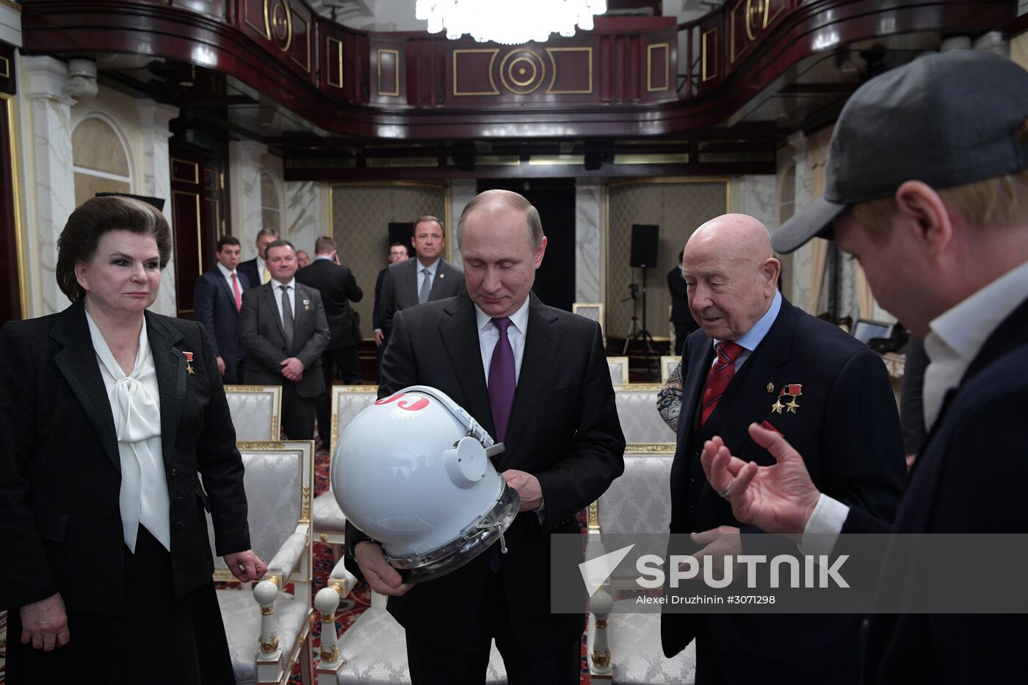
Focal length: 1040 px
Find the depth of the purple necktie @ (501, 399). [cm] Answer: ~213cm
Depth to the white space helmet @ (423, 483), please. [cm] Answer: ~168cm
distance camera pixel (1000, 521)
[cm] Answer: ~119cm
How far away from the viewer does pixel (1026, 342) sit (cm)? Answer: ~121cm
